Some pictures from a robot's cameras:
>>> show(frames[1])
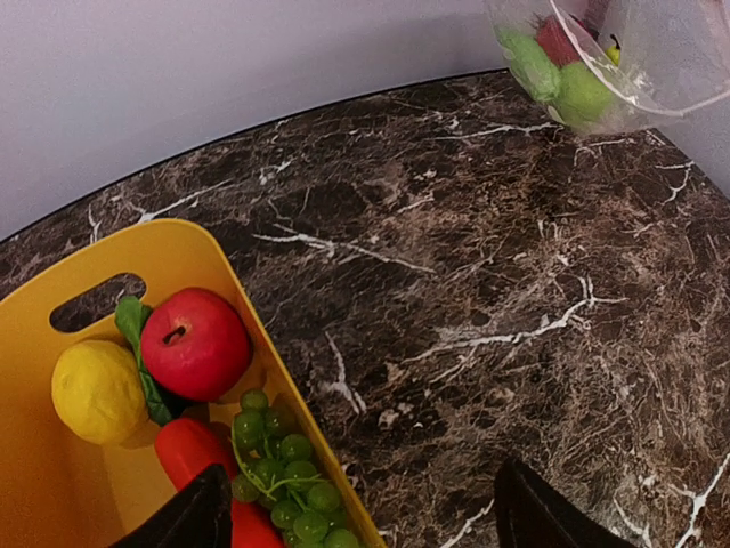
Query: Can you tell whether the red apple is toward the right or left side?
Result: Left.
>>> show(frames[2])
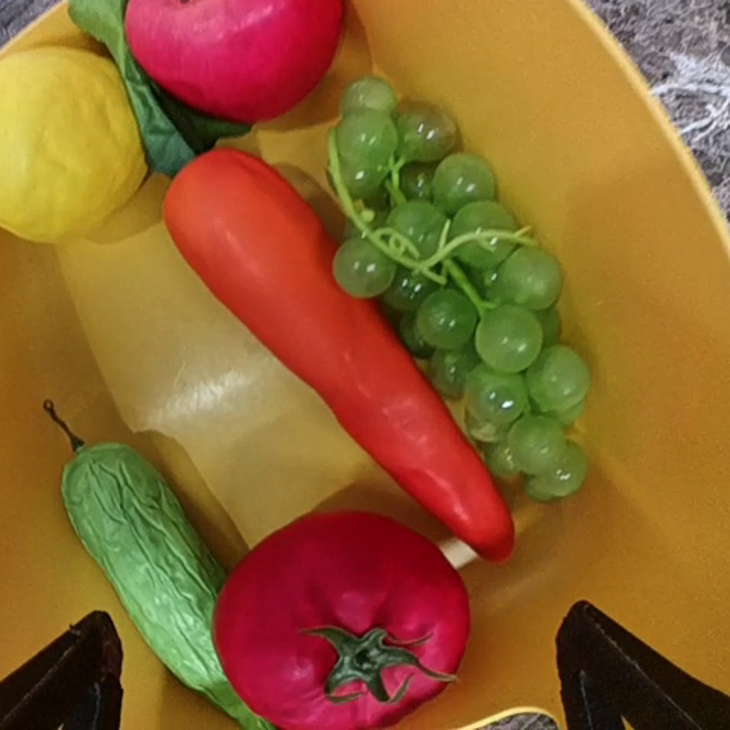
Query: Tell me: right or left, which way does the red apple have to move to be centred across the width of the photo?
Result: Right.
